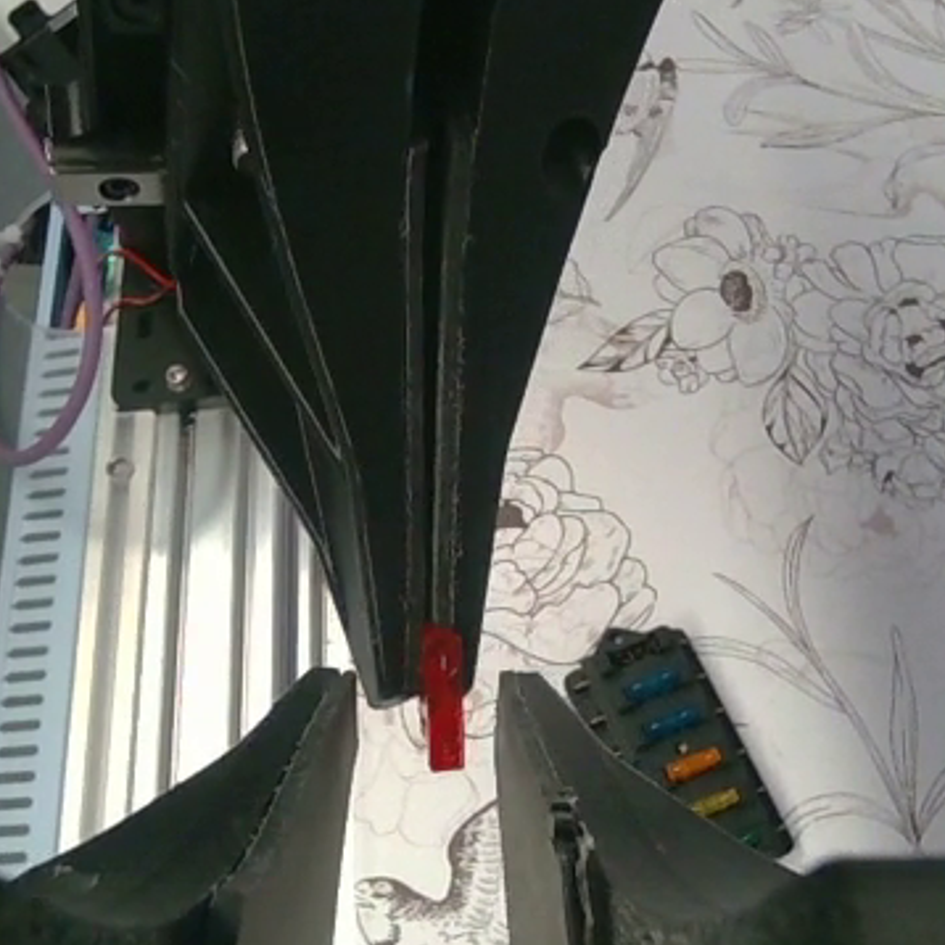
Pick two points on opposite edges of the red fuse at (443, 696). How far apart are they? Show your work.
Real size ≈ 2.0 cm
Opposite edges: (443, 626), (443, 769)
Size in pixels = 769 - 626 = 143 px
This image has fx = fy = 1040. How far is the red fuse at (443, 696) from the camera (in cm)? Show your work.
Distance from the camera = focal length * real size / size in pixels = 1040 * 2.0 / 143 = 14.5 cm
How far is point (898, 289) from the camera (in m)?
0.472
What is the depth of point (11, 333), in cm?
52.3
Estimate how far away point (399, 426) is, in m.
0.136
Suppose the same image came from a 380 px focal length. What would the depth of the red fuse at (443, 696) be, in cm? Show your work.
Distance from the camera = focal length * real size / size in pixels = 380 * 2.0 / 143 = 5.3 cm
